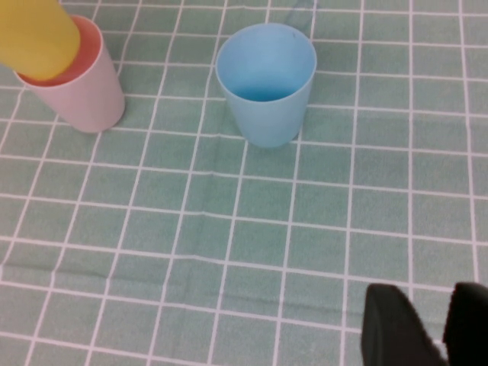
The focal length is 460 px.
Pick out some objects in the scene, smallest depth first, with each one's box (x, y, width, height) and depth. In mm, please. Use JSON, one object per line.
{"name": "yellow plastic cup", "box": [0, 0, 80, 81], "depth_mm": 330}
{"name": "pink plastic cup", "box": [16, 15, 109, 118], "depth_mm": 393}
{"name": "light blue plastic cup", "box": [216, 24, 100, 124], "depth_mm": 408}

